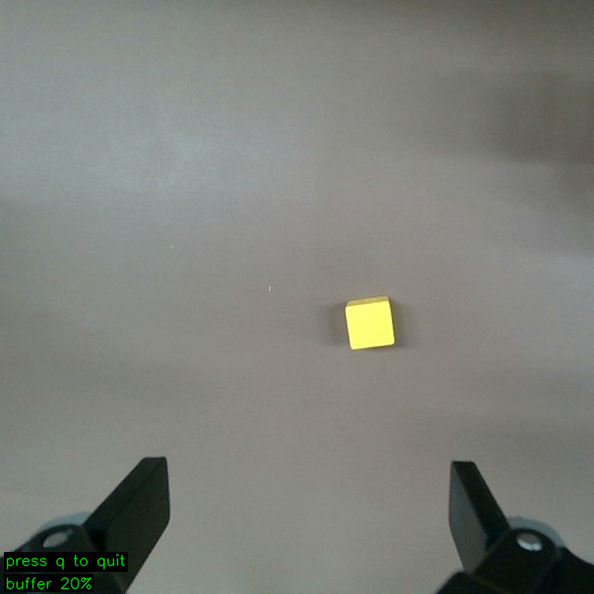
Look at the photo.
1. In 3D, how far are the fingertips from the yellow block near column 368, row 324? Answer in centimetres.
Approximately 37.4 cm
